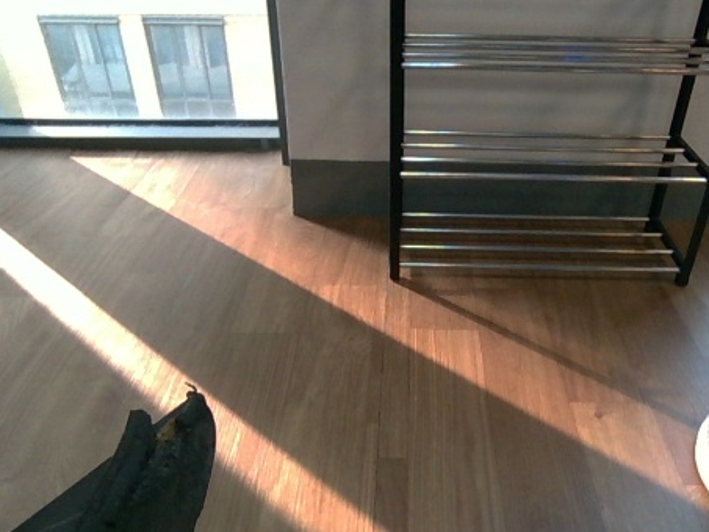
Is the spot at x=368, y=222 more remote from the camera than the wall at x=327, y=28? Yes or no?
Yes.

